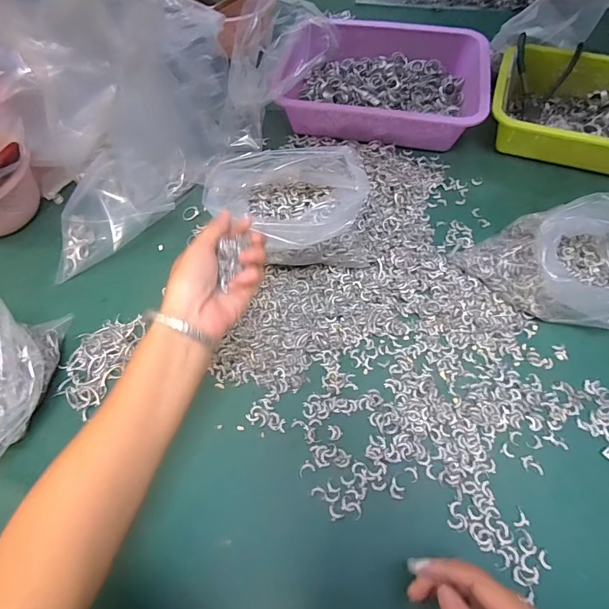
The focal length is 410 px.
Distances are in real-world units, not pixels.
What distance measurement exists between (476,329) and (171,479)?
359mm

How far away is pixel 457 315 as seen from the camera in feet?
1.58

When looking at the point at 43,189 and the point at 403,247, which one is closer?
the point at 403,247

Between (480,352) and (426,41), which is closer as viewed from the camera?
(480,352)

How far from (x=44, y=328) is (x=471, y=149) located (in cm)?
63.4

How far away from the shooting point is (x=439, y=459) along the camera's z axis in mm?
415

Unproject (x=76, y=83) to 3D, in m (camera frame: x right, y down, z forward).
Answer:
(-0.350, -0.340, 0.604)

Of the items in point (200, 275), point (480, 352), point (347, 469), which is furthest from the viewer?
point (480, 352)

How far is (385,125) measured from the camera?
607 millimetres

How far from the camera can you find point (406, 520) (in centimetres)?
39.2

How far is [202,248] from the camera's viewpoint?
0.33m

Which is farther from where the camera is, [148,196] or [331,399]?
[148,196]

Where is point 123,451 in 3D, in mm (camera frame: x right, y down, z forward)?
(-124, 100, 281)

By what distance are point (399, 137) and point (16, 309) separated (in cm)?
57.0

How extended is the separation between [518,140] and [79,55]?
2.195 ft

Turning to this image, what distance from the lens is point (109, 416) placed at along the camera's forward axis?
28.5 centimetres

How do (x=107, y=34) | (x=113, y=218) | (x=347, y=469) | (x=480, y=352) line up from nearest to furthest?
(x=347, y=469) → (x=480, y=352) → (x=113, y=218) → (x=107, y=34)

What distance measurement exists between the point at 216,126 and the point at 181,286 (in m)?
0.41

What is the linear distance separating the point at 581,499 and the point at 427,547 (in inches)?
6.04

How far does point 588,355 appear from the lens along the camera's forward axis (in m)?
0.46

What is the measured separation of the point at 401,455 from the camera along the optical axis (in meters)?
0.42

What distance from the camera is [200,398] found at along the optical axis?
447 mm

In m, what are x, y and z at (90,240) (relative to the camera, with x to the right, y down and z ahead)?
(-0.292, -0.088, 0.546)
